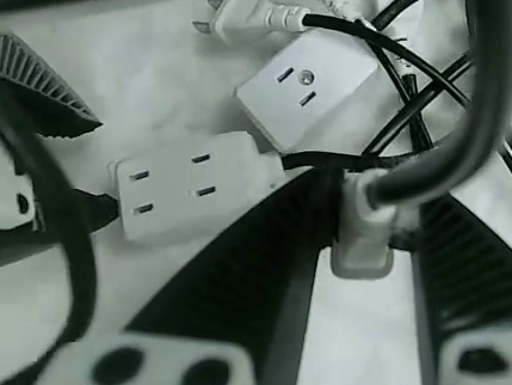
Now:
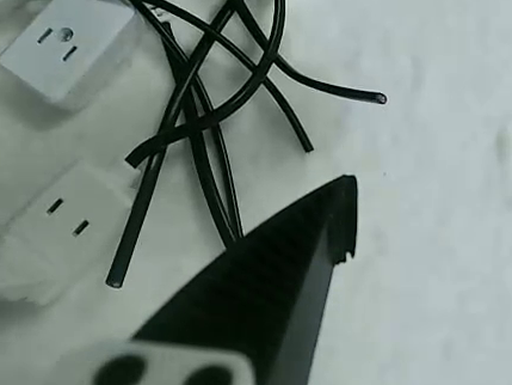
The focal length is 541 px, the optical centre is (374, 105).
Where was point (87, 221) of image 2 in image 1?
hidden
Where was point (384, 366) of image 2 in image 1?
out of view
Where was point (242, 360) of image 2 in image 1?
on the gripper
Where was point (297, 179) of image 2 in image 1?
out of view
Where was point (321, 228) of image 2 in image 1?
on the gripper
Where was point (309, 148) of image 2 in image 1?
out of view
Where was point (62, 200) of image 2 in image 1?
hidden
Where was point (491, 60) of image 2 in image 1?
out of view
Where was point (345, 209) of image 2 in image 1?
on the gripper
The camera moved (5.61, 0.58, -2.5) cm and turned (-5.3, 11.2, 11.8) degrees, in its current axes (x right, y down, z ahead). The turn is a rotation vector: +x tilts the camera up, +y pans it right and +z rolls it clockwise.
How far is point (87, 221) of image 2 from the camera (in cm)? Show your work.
In image 1: hidden, so can't triangulate
Depth ≈ 21.2 cm
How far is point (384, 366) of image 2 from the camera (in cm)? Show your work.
In image 1: out of view, so can't triangulate
Depth ≈ 21.0 cm
